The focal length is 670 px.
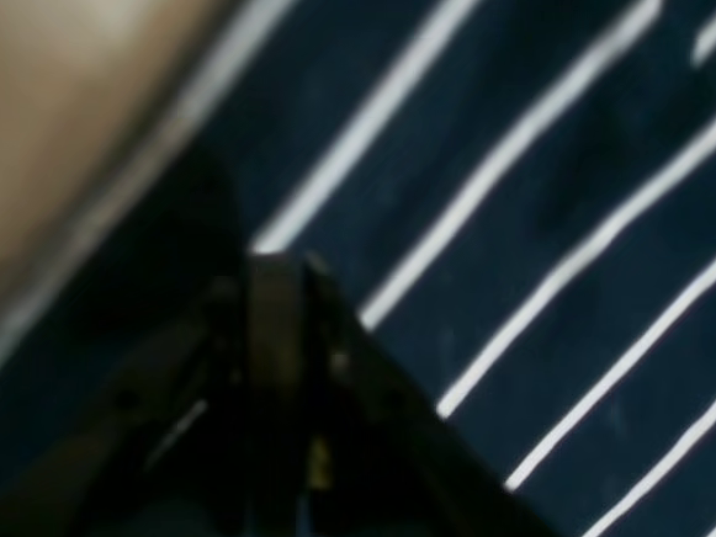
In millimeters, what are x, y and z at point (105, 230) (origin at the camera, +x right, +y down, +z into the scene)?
(-49, -7, 125)

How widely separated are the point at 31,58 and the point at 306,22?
5.0 cm

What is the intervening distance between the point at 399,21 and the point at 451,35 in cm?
1.0

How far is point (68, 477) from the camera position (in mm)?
66

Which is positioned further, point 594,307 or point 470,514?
point 594,307

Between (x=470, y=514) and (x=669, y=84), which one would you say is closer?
(x=470, y=514)

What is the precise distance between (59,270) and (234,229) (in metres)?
0.04

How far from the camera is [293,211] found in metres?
0.13

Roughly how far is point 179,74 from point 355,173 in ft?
0.12

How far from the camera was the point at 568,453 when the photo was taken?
0.532 feet

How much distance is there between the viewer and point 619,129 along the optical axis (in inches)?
5.81

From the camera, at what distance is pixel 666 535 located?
0.18 meters

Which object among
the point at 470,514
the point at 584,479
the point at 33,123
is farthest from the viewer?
the point at 584,479

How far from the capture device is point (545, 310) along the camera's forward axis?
0.15 m

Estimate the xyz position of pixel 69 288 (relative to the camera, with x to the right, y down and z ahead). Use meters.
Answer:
(-0.056, 0.004, 0.125)

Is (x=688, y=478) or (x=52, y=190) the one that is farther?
(x=688, y=478)

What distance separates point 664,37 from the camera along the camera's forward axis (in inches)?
5.75

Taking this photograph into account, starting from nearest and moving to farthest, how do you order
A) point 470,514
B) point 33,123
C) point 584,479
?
point 470,514
point 33,123
point 584,479

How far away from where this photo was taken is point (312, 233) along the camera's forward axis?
5.30 inches

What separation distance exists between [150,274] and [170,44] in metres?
0.04

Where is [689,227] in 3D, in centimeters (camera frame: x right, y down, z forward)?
(7.1, -0.8, 15.7)

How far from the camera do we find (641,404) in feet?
0.54
